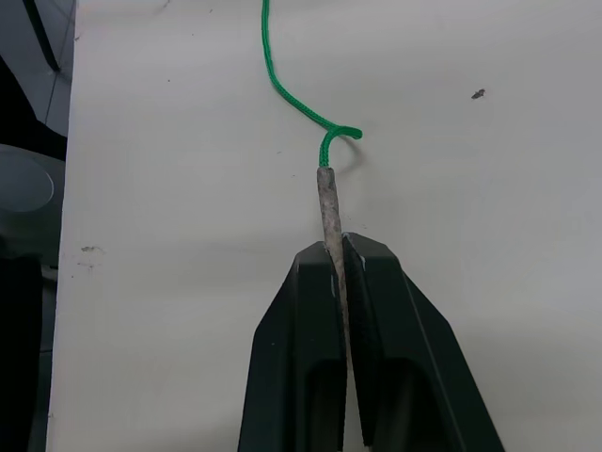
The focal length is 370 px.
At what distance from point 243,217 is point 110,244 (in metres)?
0.045

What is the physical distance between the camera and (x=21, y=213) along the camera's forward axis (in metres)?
0.308

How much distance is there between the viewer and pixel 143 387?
0.102 metres

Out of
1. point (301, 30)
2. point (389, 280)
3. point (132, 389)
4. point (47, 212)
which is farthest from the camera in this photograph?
point (47, 212)

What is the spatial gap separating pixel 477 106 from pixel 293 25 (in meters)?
0.076

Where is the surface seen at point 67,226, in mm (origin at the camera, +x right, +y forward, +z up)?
(-79, 124, -1)

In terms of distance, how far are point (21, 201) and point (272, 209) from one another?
0.985 feet

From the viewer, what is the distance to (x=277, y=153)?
125mm

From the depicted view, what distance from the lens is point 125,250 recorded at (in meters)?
0.118

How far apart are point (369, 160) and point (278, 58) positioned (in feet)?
0.183

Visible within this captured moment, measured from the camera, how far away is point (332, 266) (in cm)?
7.6

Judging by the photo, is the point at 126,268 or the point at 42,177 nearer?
the point at 126,268

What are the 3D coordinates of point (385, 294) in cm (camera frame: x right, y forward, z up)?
(1.6, 6.9, -1.3)

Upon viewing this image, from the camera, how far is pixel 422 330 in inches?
2.52

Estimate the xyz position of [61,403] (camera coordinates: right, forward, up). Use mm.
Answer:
(-68, 103, -51)

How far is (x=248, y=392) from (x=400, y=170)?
0.272 ft

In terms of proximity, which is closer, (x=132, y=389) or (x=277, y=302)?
(x=277, y=302)

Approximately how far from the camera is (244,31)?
14.7 cm

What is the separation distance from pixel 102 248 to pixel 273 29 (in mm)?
103

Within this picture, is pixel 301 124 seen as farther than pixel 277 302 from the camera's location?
Yes

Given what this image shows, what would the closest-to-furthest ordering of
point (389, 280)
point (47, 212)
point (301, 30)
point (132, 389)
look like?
point (389, 280)
point (132, 389)
point (301, 30)
point (47, 212)

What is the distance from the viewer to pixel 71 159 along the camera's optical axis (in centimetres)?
13.5

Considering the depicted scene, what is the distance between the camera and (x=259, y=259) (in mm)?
112
